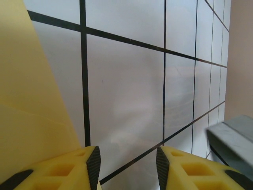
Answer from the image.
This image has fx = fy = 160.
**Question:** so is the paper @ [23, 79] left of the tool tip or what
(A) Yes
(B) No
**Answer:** A

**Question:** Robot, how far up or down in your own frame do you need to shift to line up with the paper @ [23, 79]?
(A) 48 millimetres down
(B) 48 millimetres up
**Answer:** B

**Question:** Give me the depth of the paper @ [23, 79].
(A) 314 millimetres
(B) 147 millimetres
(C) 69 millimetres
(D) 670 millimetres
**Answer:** C

